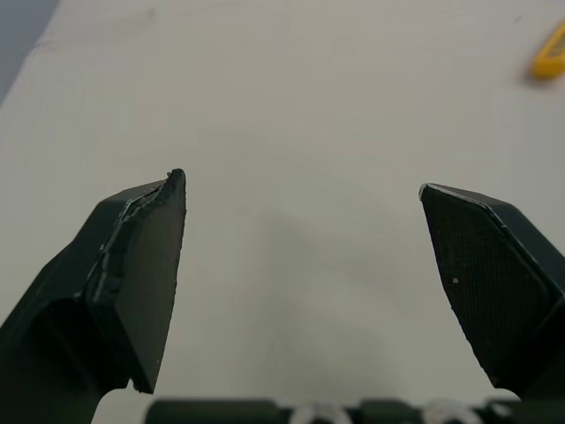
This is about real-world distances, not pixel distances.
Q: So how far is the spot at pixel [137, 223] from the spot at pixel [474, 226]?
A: 68 mm.
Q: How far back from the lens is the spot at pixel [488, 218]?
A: 69 mm.
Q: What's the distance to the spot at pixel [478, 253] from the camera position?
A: 72 mm.
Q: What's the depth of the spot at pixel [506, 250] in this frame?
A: 64 mm.
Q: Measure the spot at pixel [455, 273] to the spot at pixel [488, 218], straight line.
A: 19 mm.
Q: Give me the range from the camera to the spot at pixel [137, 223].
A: 64 mm.
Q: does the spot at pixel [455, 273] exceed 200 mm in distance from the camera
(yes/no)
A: No.
